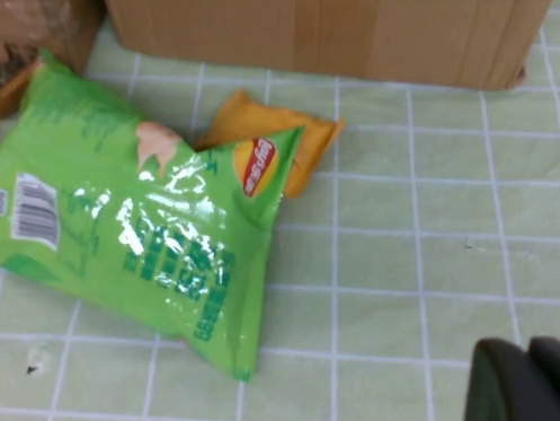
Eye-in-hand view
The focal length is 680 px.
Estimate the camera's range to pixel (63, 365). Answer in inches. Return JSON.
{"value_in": 14.3}

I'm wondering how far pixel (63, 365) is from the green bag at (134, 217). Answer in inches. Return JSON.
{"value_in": 3.5}

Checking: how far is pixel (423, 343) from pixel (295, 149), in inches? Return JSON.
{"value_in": 5.3}

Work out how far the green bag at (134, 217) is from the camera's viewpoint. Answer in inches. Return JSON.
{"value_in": 13.8}

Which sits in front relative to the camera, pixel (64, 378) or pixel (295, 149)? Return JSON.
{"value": "pixel (64, 378)"}

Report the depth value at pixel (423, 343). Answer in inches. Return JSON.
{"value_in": 14.8}

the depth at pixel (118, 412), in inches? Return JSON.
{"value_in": 13.8}

